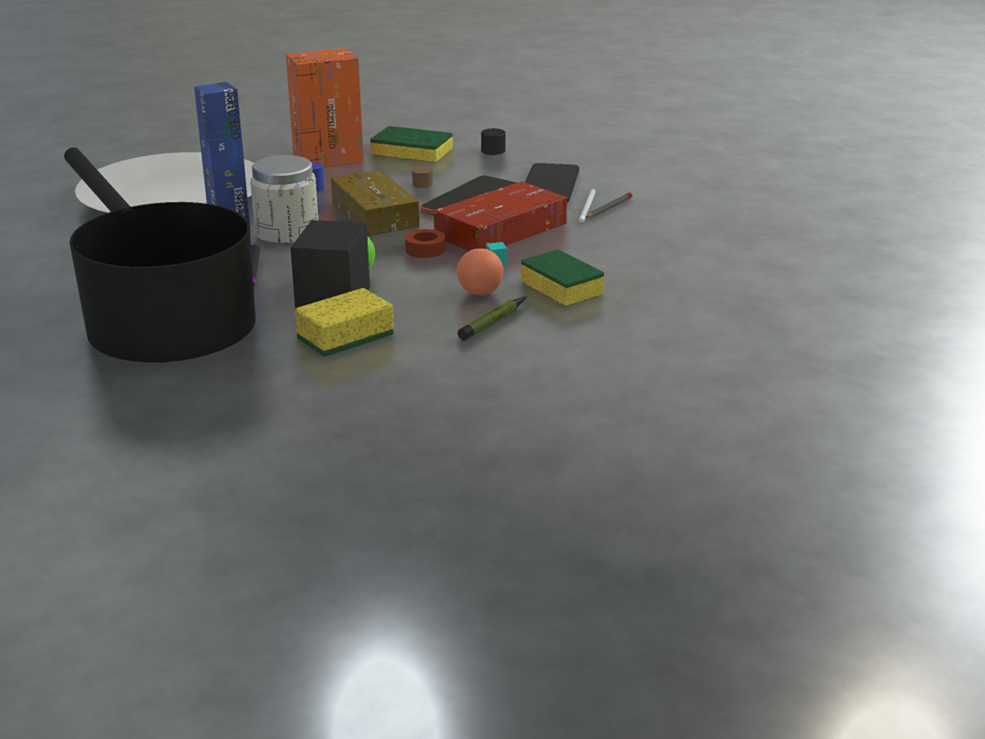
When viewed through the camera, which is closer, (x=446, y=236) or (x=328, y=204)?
(x=446, y=236)

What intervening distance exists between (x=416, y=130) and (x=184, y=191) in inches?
15.32

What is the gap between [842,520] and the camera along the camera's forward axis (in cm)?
124.9

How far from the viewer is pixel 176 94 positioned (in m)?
2.461

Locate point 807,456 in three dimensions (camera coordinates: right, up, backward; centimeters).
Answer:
(30.7, -8.4, -134.9)

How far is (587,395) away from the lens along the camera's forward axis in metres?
1.461

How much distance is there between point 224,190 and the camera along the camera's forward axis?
182.0 cm

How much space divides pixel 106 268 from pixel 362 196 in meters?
0.481

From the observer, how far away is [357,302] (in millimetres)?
1581

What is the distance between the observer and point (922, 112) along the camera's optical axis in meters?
2.342

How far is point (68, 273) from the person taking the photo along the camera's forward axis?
1.756 metres

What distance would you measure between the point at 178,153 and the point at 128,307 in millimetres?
660

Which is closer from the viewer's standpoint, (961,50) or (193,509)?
(193,509)

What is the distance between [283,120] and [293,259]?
777mm

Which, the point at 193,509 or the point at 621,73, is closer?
the point at 193,509

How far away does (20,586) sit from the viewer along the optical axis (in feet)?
3.831

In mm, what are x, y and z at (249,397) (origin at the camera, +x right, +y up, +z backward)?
(-257, -29, -1462)
